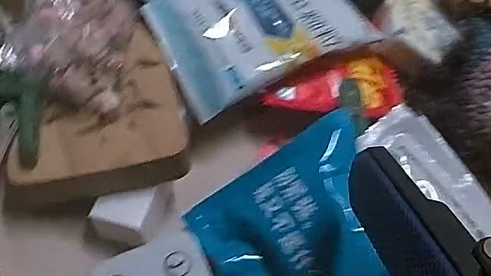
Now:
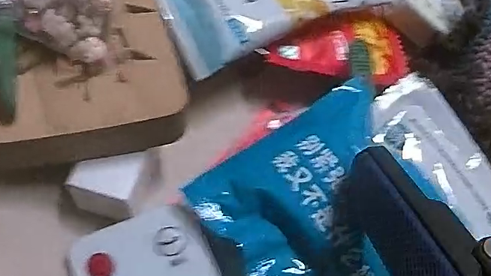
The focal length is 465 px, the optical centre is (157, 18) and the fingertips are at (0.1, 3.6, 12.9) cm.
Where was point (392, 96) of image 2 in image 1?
[381, 126]
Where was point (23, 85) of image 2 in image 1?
[47, 133]
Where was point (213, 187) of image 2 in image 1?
[210, 215]
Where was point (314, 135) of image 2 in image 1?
[292, 166]
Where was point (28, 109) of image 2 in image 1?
[51, 154]
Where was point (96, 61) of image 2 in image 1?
[111, 110]
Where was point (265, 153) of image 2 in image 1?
[250, 184]
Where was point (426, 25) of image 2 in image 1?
[417, 59]
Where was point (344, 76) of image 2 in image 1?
[331, 111]
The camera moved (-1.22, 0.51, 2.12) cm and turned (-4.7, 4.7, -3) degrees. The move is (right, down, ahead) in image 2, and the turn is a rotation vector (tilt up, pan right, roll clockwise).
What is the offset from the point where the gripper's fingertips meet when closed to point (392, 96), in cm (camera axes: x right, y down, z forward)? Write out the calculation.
In image 1: (381, 126)
Lens distortion: significant, but it mostly cancels in the depth
Without the rotation = (381, 126) rotated by (4.7, -4.7, 3) degrees = (328, 93)
Shift in x = 328 - 392 = -64 px
Pixels from centre = 328 - 157 = 171 px
Depth = (focal length * move right - pixels from centre * move ahead) / shift = (465 * (-1.22) - 171 * 2.12) / (-64) = (-567.3 - 362.52) / (-64) = -929.82 / (-64) = 14.5 cm
Right of the camera ~ 8.2 cm
Down from the camera ~ 2.7 cm
From the fingertips = (right, down, depth) - fingertips = (8.2, 2.7, 14.5) - (0.1, 3.6, 12.9) = (8.1, -0.9, 1.6) cm
If I closed now, would that point be between the fingertips? no
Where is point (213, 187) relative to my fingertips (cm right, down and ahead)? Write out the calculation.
In image 1: (210, 215)
Lens distortion: significant, but it mostly cancels in the depth
Without the rotation = (210, 215) rotated by (4.7, -4.7, 3) degrees = (162, 172)
Shift in x = 162 - 213 = -51 px
Pixels from centre = 162 - 157 = 5 px
Depth = (focal length * move right - pixels from centre * move ahead) / shift = (465 * (-1.22) - 5 * 2.12) / (-51) = (-567.3 - 10.6) / (-51) = -577.9 / (-51) = 11.3 cm
Right of the camera ~ 1.4 cm
Down from the camera ~ 4.3 cm
From the fingertips = (right, down, depth) - fingertips = (1.4, 4.3, 11.3) - (0.1, 3.6, 12.9) = (1.3, 0.7, -1.6) cm
If I closed now, would that point be between the fingertips? yes
